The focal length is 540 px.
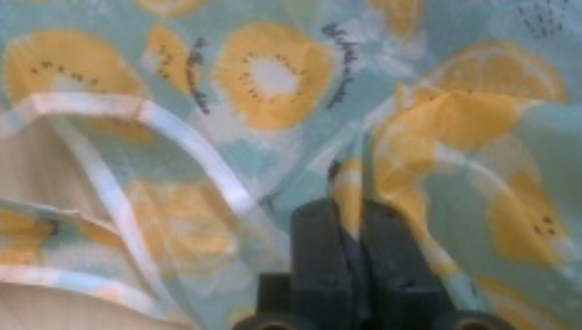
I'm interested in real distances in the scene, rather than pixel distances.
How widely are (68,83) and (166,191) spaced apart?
0.047m

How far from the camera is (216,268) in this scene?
0.165 metres

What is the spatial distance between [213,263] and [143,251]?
0.024 metres

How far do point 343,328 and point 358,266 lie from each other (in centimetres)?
1.4

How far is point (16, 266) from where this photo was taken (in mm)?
176

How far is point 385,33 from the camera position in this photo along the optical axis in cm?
20.6

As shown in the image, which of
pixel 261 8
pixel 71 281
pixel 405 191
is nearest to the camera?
pixel 405 191

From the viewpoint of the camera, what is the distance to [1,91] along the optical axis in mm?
175

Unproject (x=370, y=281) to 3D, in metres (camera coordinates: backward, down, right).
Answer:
(-0.082, 0.018, 0.012)

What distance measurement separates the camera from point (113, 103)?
17.8 centimetres

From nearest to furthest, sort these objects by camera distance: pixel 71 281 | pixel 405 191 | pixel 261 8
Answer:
pixel 405 191 → pixel 71 281 → pixel 261 8

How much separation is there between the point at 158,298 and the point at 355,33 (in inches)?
4.69

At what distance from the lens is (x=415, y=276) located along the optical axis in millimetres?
78

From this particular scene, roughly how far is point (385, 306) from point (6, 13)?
6.41 inches

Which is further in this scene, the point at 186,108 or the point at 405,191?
the point at 186,108

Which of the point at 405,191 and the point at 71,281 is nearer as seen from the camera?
the point at 405,191

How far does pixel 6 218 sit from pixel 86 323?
4.4 centimetres

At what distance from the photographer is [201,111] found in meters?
0.184

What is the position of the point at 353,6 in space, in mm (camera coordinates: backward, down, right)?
(-210, -60, 24)

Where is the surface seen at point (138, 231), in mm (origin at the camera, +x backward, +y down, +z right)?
(-173, 21, -49)

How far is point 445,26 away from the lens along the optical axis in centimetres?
19.9

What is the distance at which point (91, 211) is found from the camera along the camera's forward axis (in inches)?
7.37
